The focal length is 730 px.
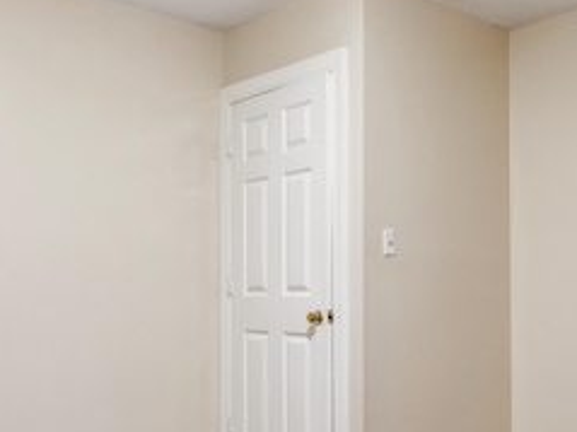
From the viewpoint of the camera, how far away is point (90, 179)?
3.42 metres

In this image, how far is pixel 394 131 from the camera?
335cm

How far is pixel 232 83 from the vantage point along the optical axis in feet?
12.8

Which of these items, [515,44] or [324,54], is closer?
[324,54]

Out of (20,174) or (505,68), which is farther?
(505,68)

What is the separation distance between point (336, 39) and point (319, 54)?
107 millimetres

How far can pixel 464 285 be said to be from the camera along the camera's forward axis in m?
3.62

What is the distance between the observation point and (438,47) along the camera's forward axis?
361 centimetres

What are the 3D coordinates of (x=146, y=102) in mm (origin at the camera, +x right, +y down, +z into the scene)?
(-706, -546, 3665)

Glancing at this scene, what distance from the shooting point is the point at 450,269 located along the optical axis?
3.56 metres

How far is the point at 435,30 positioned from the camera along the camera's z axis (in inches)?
142

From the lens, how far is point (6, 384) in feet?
10.0

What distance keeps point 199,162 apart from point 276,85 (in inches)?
22.7

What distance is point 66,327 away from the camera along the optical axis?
3260 millimetres

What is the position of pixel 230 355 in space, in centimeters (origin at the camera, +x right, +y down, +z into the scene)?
(-31, 74, 377)

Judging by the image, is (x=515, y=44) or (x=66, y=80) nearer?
(x=66, y=80)

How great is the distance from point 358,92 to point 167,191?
3.60ft

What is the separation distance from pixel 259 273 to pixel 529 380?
4.97 ft

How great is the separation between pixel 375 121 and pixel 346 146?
6.3 inches

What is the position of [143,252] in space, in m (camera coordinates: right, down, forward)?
(-0.71, 0.19, 3.56)

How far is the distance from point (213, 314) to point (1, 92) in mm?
1476
